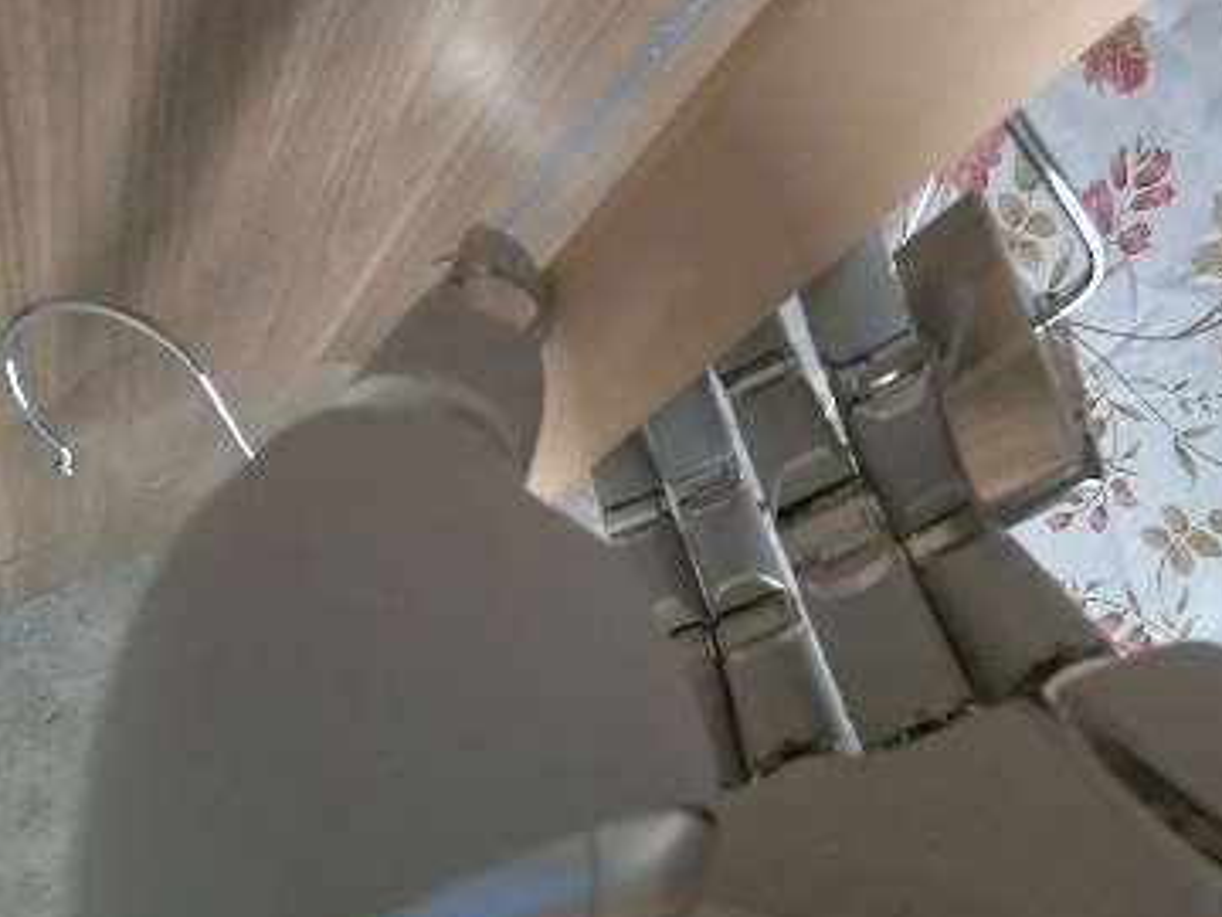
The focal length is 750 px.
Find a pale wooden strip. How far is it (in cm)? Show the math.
Pixel: (785, 140)
Endpoints: (727, 54), (874, 228)
Apparent size = √((874 − 727)² + (228 − 54)²) = 228 px
Real size ≈ 2.9 cm
Distance = focal length × real size / apparent size = 750 × 2.9 / 228 = 9.5 cm
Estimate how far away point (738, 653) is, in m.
0.13
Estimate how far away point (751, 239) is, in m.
0.11
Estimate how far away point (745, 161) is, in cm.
10.3
